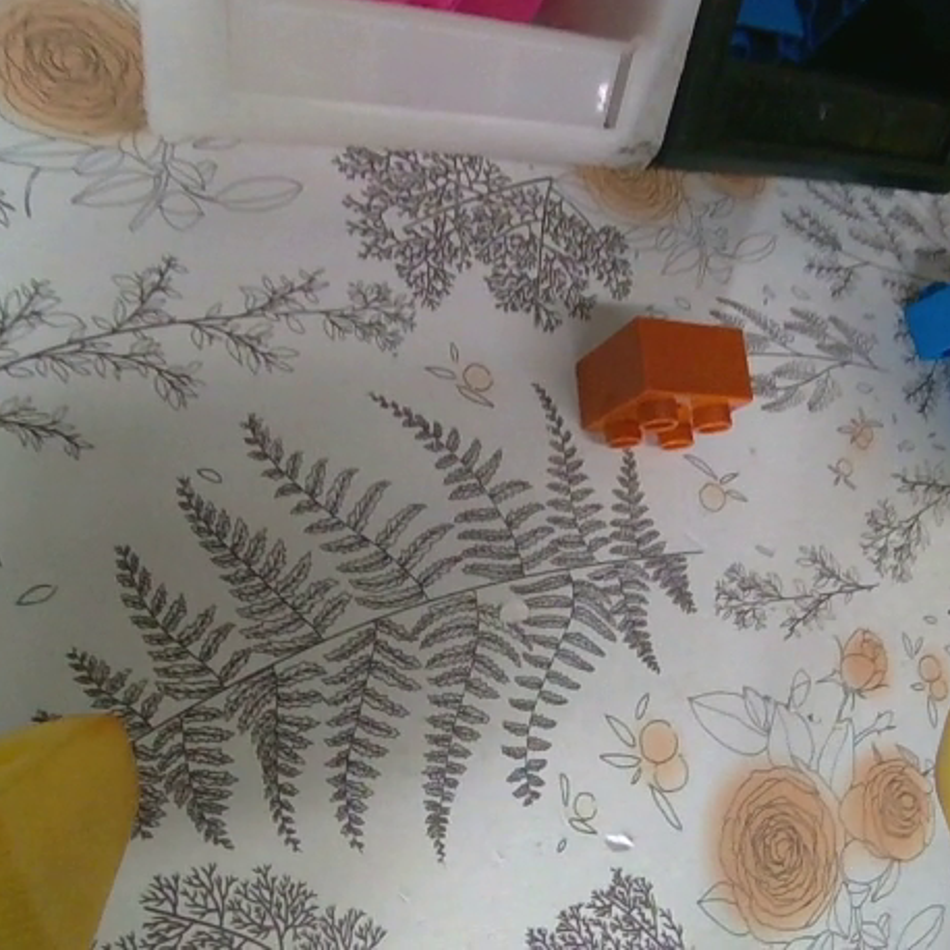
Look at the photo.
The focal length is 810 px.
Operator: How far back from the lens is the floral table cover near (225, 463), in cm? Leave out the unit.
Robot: 17.3
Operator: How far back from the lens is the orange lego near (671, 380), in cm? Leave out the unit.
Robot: 18.8
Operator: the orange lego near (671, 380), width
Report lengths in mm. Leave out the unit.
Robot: 43
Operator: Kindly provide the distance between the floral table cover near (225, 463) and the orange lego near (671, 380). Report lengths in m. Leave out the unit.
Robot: 0.101
